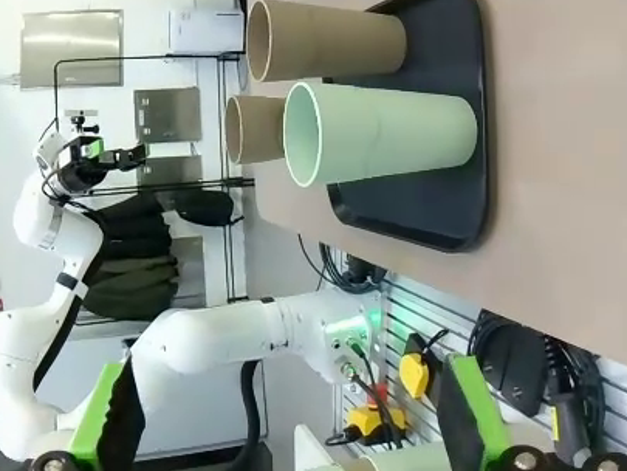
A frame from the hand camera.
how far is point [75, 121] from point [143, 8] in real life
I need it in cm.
358.3
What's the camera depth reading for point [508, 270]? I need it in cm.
47.1
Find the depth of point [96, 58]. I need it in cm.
393.7
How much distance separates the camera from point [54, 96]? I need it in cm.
387.0
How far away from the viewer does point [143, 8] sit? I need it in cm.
401.5
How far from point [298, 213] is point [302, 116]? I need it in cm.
46.2
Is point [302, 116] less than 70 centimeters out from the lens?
Yes
